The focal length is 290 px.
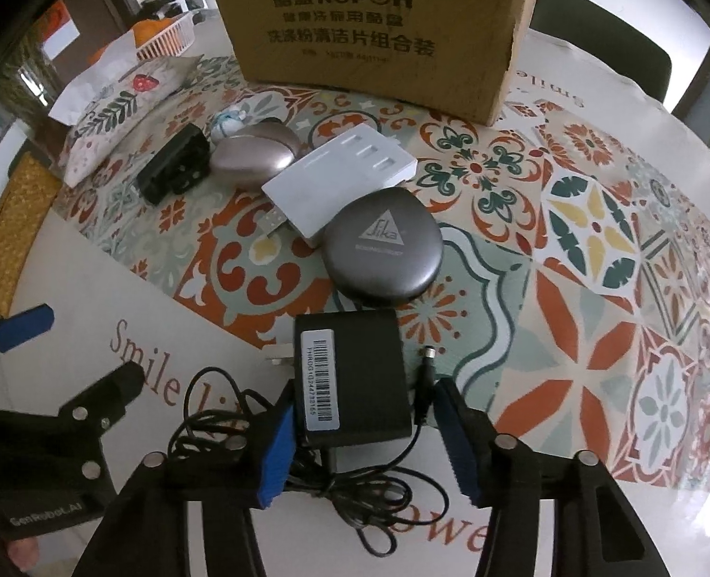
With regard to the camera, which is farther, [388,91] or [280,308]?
[388,91]

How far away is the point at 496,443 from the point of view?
68 millimetres

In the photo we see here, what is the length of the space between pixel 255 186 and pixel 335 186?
0.168 ft

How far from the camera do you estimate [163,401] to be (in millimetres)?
136

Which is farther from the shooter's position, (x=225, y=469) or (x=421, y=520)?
(x=421, y=520)

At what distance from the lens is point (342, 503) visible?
9.8cm

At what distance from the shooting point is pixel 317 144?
0.184 meters

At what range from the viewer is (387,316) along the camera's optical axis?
11.0cm

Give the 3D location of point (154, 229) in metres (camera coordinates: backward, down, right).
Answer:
(-0.179, -0.046, -0.149)

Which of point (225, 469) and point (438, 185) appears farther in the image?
point (438, 185)

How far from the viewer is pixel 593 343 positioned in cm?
12.0

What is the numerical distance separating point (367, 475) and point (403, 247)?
0.321ft

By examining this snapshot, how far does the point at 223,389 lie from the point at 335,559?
0.107 meters

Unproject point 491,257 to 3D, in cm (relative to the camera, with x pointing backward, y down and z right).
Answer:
(-14.4, -1.7, 7.2)

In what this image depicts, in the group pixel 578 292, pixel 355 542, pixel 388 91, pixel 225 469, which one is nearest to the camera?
pixel 225 469

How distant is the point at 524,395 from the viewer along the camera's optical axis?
118 mm

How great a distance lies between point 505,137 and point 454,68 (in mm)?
65

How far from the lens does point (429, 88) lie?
16.5 centimetres

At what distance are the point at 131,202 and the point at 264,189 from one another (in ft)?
0.513

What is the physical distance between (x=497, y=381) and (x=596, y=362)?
0.213ft

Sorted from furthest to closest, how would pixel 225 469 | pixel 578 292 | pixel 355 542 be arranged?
pixel 578 292
pixel 355 542
pixel 225 469

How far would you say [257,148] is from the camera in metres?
0.155

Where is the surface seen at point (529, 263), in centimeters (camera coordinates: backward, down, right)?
(-13.9, -1.5, 9.4)
